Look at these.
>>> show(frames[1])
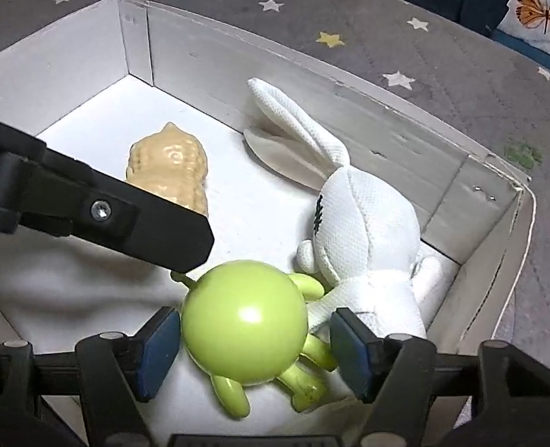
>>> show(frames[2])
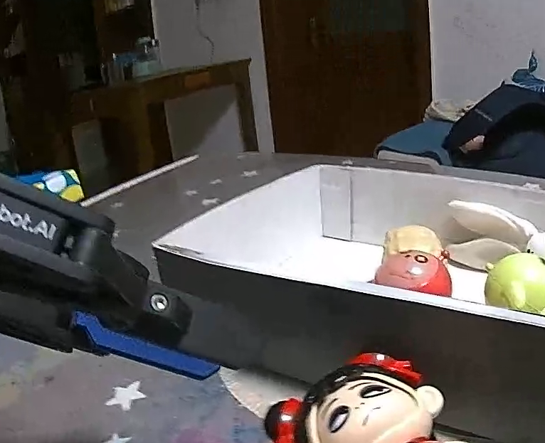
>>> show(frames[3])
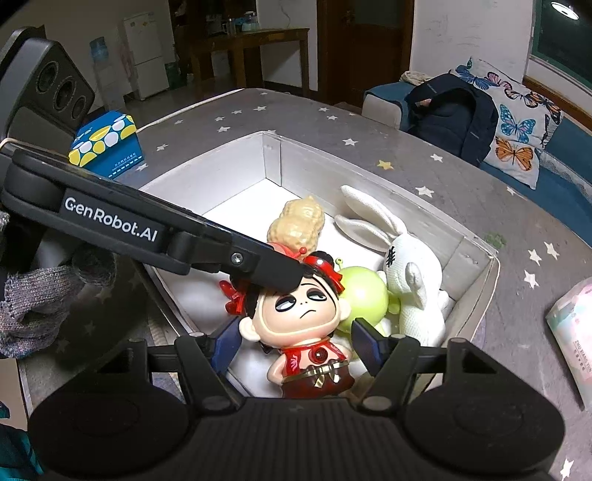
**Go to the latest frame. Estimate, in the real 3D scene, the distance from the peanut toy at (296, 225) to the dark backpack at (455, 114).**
1.108 meters.

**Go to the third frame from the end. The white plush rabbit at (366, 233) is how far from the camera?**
0.177 meters.

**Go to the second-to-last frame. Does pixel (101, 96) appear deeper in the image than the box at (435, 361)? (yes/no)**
Yes.

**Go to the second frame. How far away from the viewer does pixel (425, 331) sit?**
0.223 meters.

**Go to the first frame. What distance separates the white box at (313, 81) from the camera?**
0.213 meters.

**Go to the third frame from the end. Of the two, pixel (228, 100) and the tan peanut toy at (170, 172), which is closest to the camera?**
The tan peanut toy at (170, 172).

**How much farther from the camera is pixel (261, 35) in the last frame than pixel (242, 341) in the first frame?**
1.485 meters.

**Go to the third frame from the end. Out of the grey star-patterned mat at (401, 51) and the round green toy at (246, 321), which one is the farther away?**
The grey star-patterned mat.

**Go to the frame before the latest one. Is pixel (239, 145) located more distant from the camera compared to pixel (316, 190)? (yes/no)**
Yes.

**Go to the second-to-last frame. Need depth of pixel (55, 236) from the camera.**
0.128 meters.

